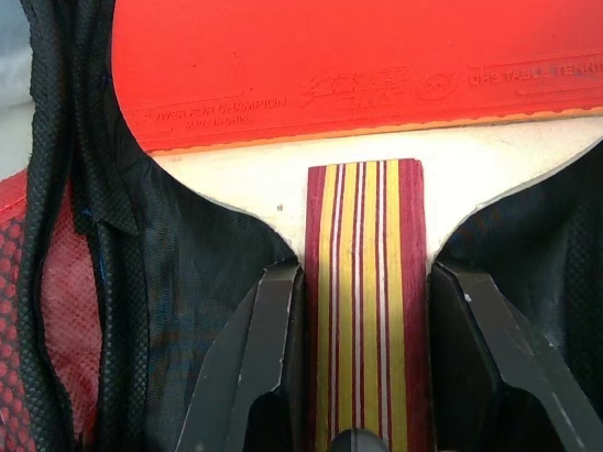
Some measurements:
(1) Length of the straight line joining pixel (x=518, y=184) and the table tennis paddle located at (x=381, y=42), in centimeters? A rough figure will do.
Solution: Around 5cm.
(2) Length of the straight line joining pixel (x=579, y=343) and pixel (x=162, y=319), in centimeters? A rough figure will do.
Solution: Around 10cm.
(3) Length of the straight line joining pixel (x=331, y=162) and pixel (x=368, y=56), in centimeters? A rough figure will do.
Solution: Around 3cm.
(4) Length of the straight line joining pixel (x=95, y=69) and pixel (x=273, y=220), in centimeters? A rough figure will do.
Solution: Around 8cm.
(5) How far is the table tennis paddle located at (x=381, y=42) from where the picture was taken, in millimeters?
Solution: Around 104mm.
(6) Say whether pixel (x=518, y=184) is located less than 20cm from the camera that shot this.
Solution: Yep.
